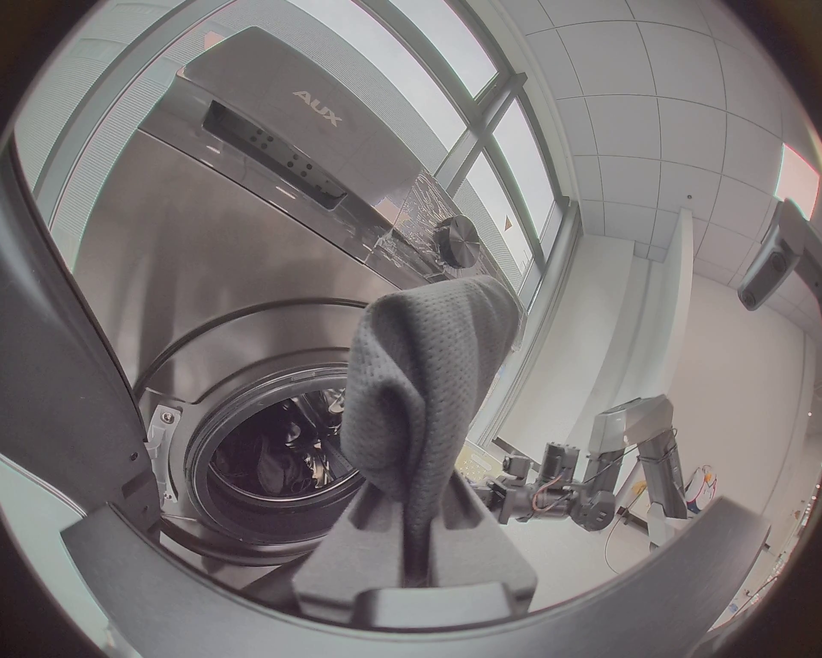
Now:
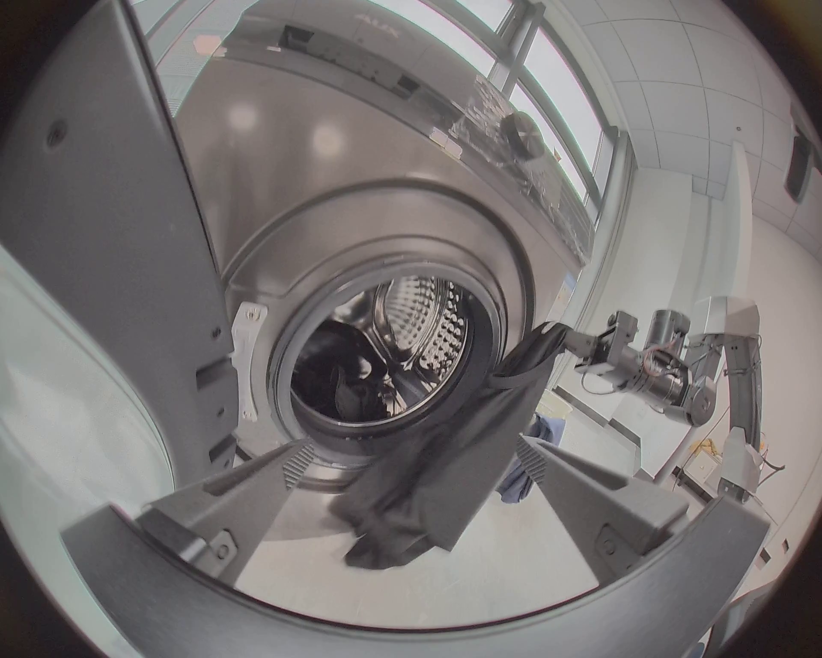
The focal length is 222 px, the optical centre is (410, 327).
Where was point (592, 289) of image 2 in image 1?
[530, 347]
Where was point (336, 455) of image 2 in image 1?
[254, 534]
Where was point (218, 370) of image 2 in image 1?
[139, 480]
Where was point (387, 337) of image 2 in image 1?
[318, 401]
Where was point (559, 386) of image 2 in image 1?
[499, 437]
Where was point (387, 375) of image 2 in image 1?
[316, 439]
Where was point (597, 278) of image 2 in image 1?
[536, 336]
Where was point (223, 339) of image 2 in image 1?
[140, 458]
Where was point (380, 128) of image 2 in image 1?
[296, 245]
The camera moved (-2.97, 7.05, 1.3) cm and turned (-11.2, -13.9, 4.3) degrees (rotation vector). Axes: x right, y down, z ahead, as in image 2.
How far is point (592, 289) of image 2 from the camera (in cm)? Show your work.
Same point in image 1: (530, 347)
Lens distortion: too large to triangulate
Estimated depth ~ 171.9 cm
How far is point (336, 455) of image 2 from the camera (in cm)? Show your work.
Same point in image 1: (254, 534)
Lens distortion: too large to triangulate
Estimated depth ~ 27.6 cm
